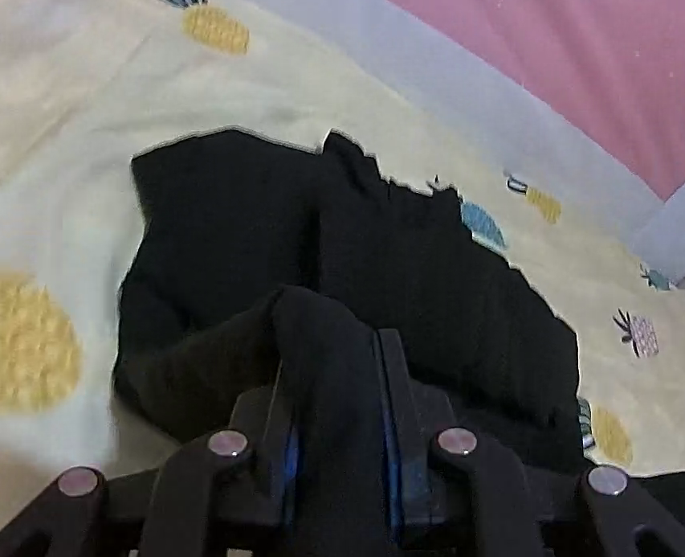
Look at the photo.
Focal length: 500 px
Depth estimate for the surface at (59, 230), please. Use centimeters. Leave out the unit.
35.0

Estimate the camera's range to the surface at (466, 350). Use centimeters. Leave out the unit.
46.6

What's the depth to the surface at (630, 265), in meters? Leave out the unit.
1.099

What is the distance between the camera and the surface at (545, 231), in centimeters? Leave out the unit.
93.0

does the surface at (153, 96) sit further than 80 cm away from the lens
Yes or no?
No

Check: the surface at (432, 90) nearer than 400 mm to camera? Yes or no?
No

